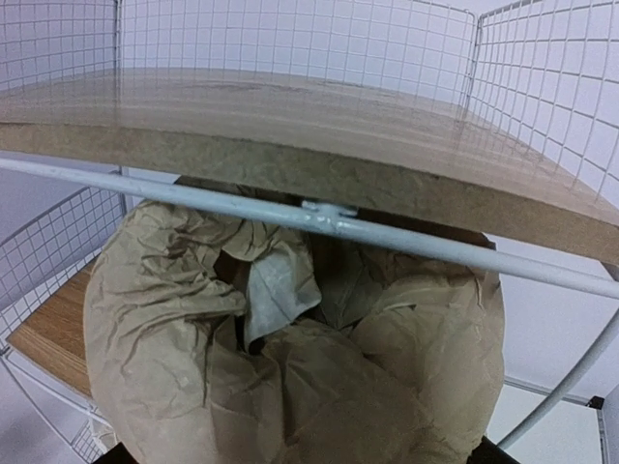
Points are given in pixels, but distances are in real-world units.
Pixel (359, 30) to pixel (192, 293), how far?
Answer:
20.7 cm
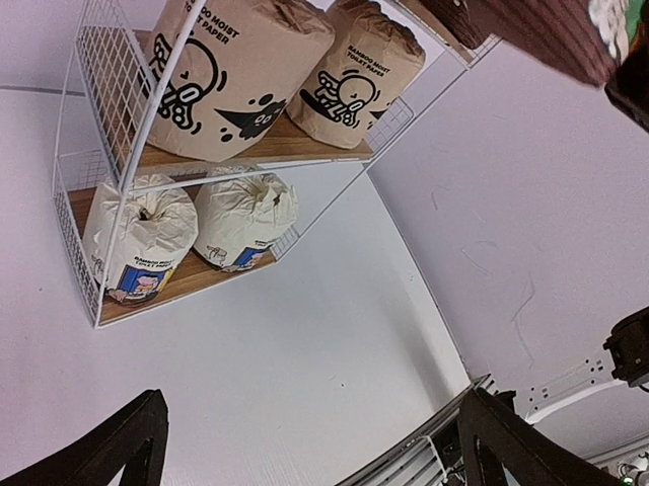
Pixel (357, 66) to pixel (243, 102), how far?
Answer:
12.7 cm
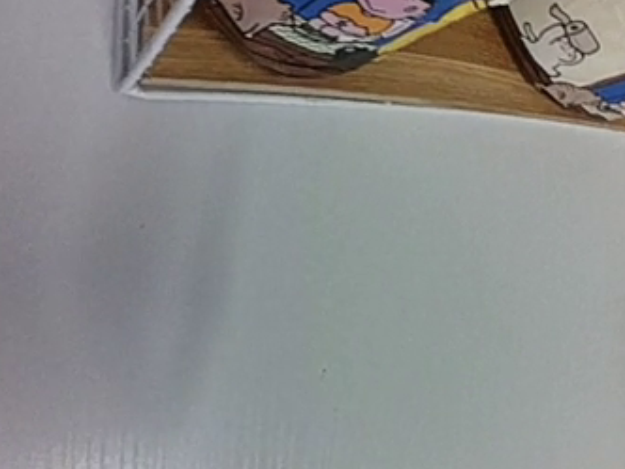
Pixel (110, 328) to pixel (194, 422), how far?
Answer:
4.4 cm
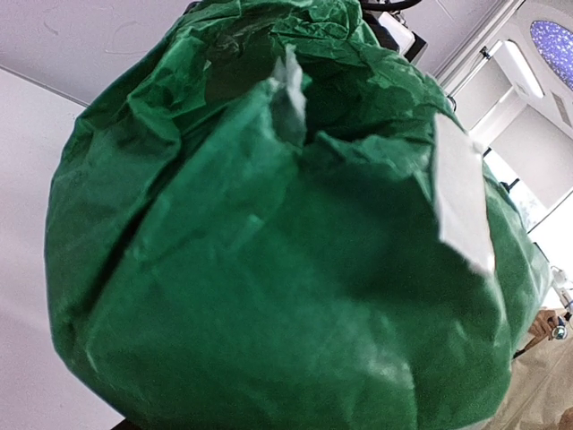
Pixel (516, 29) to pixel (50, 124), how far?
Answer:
403.3 cm
